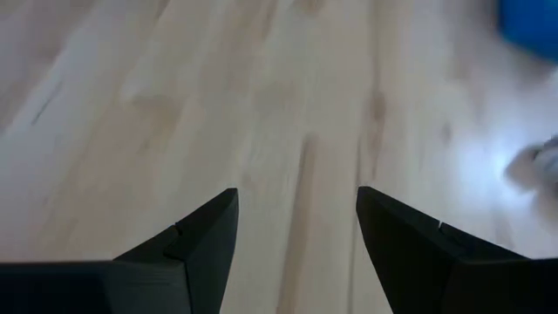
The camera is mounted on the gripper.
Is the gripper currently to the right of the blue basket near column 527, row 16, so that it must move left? No
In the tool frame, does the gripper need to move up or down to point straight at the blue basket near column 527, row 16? up
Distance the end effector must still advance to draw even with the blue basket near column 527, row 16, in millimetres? 248
